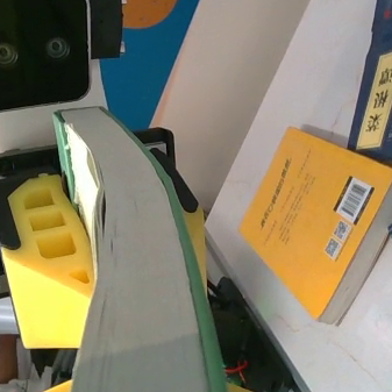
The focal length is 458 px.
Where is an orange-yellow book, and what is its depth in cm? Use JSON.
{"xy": [320, 220], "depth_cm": 43.0}
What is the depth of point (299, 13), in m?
0.685
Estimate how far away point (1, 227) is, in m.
0.143
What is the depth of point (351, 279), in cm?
38.2
